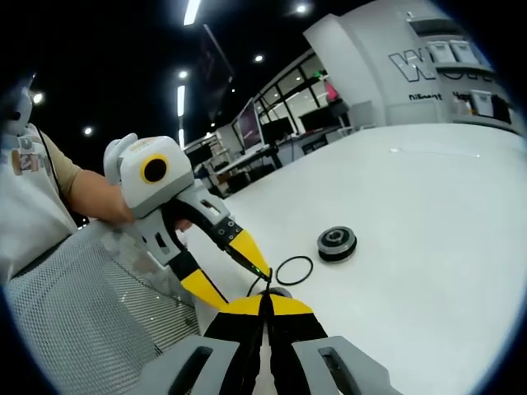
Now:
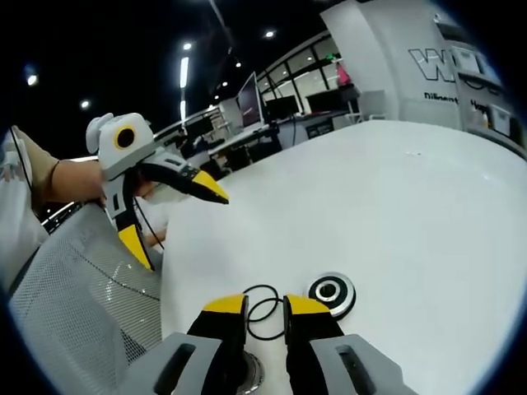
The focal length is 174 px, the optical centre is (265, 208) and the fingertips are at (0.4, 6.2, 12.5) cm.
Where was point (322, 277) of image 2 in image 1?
[329, 230]
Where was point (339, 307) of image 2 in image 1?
[343, 244]
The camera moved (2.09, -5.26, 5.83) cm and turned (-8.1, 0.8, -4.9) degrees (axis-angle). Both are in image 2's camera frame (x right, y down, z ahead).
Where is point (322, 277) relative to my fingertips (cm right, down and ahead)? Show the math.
In image 1: (329, 230)
Lens distortion: small
Without the rotation = (329, 230) rotated by (8.1, -0.8, 4.9) degrees = (325, 210)
Disparity in y = 210 - 277 = -67 px
Pixels from centre = 210 - 208 = 2 px
Depth = (focal length × move down - pixels from centre × move ahead) / disparity = (174 × (-5.26) - 2 × 5.83) / (-67) = (-915.24 - 11.66) / (-67) = -926.9 / (-67) = 13.8 cm
Right of the camera ≈ 4.9 cm
Down from the camera ≈ 6.1 cm
Offset = (right, down, depth) - fingertips = (4.9, 6.1, 13.8) - (0.4, 6.2, 12.5) = (4.5, -0.1, 1.3) cm
Between the fingers? maybe
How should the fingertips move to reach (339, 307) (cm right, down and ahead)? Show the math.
In image 1: (343, 244)
Lens distortion: too large to triangulate
Depth by eye ≈ 10.4 cm
Right of the camera ≈ 5.3 cm
Down from the camera ≈ 7.2 cm
Offset = (right, down, depth) - fingertips = (5.3, 7.2, 10.4) - (0.4, 6.2, 12.5) = (4.9, 1.0, -2.1) cm
Between the fingers? maybe
